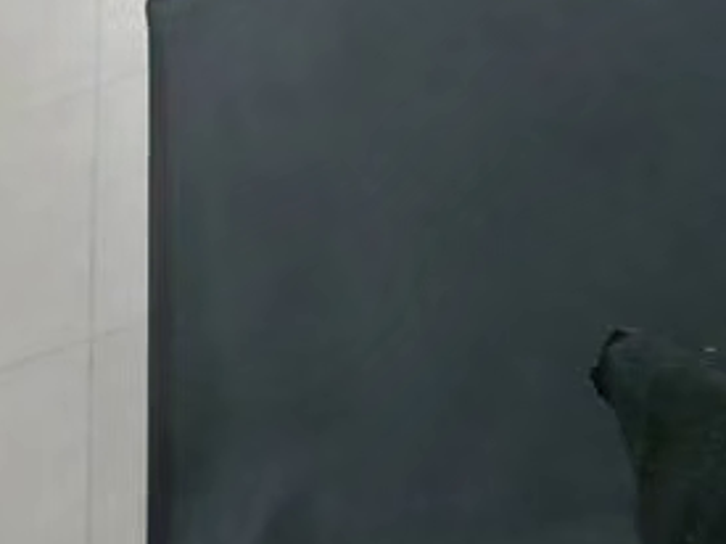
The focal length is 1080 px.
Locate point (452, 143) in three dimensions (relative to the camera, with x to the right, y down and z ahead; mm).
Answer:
(19, -27, 228)

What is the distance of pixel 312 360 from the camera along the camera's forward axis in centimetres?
20.1

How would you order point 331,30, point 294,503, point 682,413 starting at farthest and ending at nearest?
1. point 331,30
2. point 294,503
3. point 682,413

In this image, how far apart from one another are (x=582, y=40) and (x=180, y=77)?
0.098 m

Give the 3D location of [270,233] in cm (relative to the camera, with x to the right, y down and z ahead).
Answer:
(-1.9, -0.8, 22.5)

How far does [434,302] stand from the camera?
20.3 centimetres

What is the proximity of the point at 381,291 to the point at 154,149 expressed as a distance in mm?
79

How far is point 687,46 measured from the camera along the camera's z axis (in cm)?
22.5

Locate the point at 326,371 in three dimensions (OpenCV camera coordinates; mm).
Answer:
(-7, 19, 199)

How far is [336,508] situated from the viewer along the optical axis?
0.585ft

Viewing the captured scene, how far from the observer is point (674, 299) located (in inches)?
7.42

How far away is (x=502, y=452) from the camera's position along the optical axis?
0.178 m

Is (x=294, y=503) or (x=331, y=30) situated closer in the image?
(x=294, y=503)

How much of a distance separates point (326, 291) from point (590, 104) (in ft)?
0.217

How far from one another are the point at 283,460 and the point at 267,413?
0.037 feet

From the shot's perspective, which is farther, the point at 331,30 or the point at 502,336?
the point at 331,30

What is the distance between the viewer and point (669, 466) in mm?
94

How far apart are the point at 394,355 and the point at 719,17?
98 mm

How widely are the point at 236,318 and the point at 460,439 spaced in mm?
54

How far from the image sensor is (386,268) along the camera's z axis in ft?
0.695

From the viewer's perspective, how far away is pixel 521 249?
206mm

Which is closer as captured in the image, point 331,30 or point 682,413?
point 682,413

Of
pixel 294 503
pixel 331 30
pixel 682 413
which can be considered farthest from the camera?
pixel 331 30
